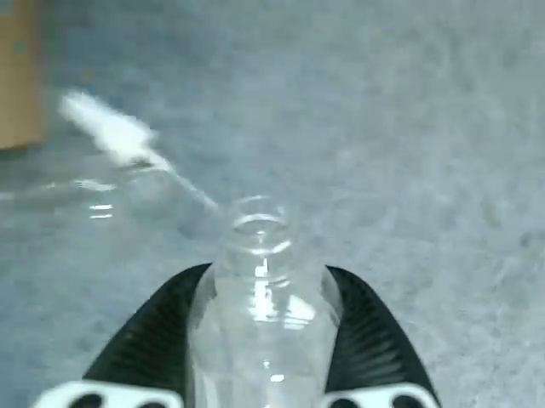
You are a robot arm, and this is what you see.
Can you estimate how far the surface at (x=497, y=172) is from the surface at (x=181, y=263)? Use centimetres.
About 20.3cm.
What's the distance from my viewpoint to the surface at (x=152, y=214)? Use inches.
About 9.0in.
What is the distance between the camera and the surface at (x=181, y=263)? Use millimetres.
About 238mm.
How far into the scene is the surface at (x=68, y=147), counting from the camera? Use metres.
About 0.215m.
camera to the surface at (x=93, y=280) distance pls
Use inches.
About 9.3in.
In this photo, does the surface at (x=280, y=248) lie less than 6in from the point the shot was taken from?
No.
